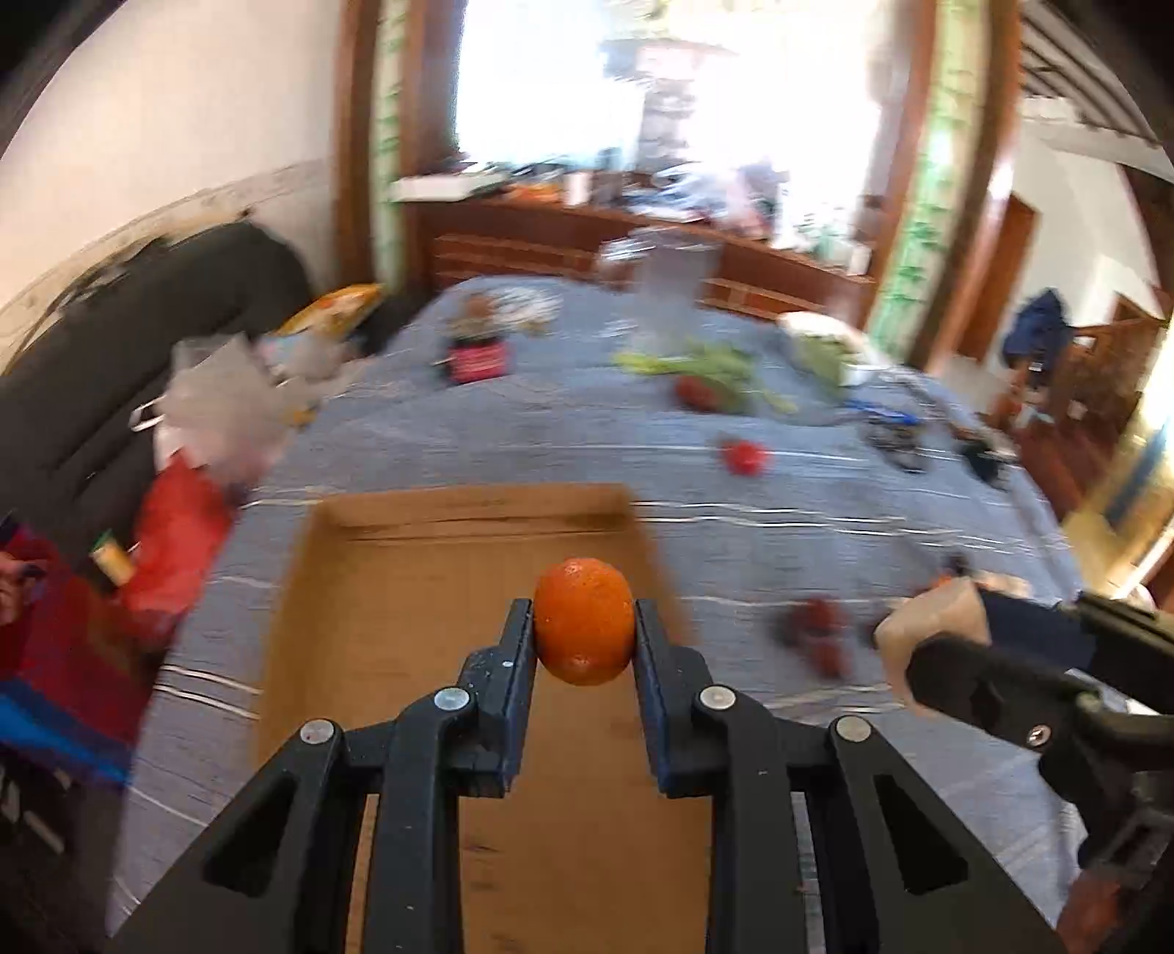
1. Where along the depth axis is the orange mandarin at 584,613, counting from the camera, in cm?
It's about 10.6 centimetres away.
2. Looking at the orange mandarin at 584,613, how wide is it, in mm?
The orange mandarin at 584,613: about 25 millimetres.
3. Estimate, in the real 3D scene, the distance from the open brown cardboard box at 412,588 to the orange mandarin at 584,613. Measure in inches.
Around 7.0 inches.
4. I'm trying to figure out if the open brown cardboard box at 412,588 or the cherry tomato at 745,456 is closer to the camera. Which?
The open brown cardboard box is nearer the lens.
